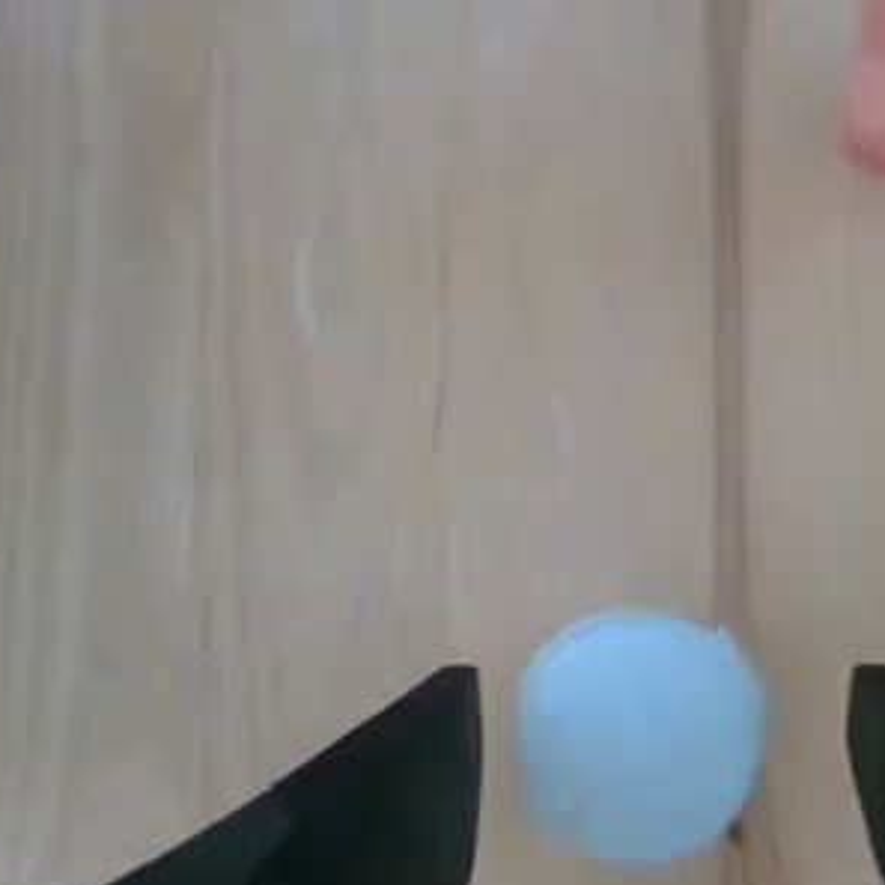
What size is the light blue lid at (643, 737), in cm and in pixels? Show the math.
True size ≈ 2.6 cm
Edge pixels: (643, 612), (643, 862)
Size in the image = 862 − 612 = 250 px
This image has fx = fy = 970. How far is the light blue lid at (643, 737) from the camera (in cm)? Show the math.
Distance = focal length × true size / size in the image = 970 × 2.6 / 250 = 10.1 cm
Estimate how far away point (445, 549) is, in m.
0.17
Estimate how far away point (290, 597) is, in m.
0.17
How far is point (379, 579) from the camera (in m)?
0.17
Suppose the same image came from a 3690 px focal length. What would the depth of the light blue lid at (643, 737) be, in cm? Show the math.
Distance = focal length × true size / size in the image = 3690 × 2.6 / 250 = 38.4 cm
